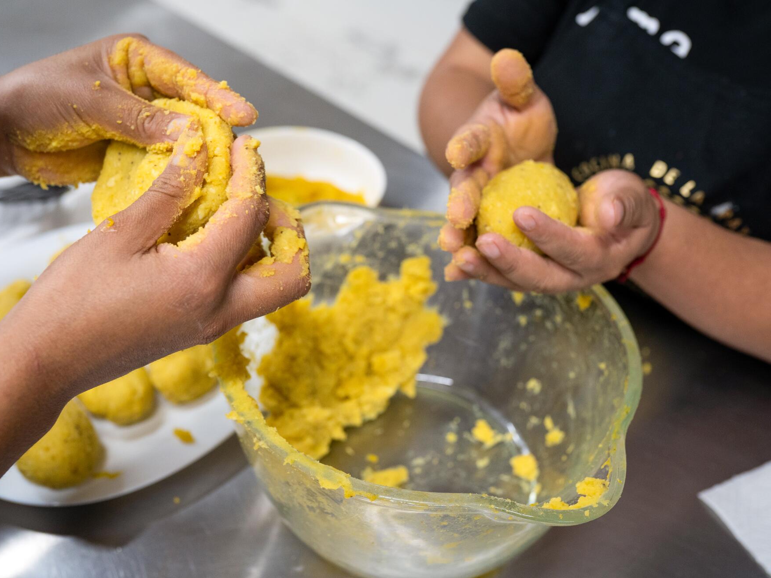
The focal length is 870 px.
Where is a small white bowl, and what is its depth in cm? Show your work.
Location: (322, 160)
Edge pixels: (245, 131), (384, 181)
Size in the image = sqrt((384 - 245)**2 + (181 - 131)**2) = 148 px
True size ~ 14.0 cm
Distance from the camera = focal length * true size / size in the image = 870 * 14.0 / 148 = 82.3 cm
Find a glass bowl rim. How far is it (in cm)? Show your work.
Location: (477, 498)
Edge pixels: (224, 392), (622, 441)
Size in the image = sqrt((622 - 224)**2 + (441 - 392)**2) = 401 px
True size ~ 21.4 cm
Distance from the camera = focal length * true size / size in the image = 870 * 21.4 / 401 = 46.4 cm
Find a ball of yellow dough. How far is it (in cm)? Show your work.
Location: (150, 165)
Edge pixels: (92, 200), (229, 149)
Size in the image = sqrt((229 - 92)**2 + (200 - 149)**2) = 146 px
True size ~ 8.1 cm
Distance from the camera = focal length * true size / size in the image = 870 * 8.1 / 146 = 48.3 cm
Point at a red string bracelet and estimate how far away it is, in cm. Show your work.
Location: (654, 242)
Edge pixels: (624, 282), (662, 200)
Size in the image = sqrt((662 - 624)**2 + (282 - 200)**2) = 90 px
True size ~ 6.6 cm
Distance from the camera = focal length * true size / size in the image = 870 * 6.6 / 90 = 63.8 cm
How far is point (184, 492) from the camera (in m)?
0.606
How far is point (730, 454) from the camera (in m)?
0.641
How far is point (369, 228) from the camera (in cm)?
65.7
